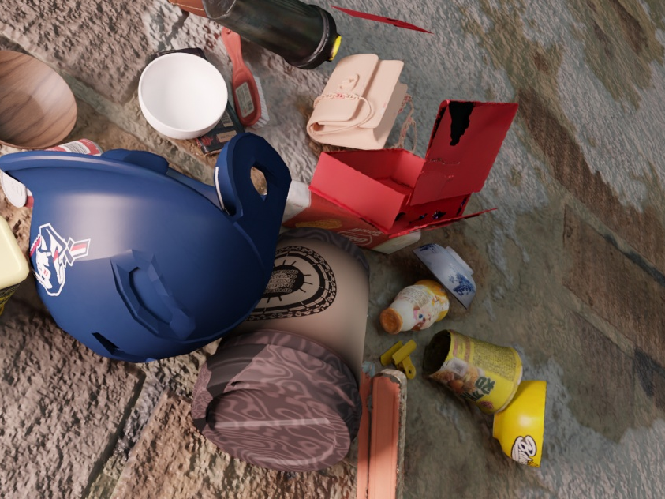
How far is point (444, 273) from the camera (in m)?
1.018
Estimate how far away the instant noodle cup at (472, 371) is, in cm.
99.5
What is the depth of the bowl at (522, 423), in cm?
101.1
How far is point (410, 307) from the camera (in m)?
0.961
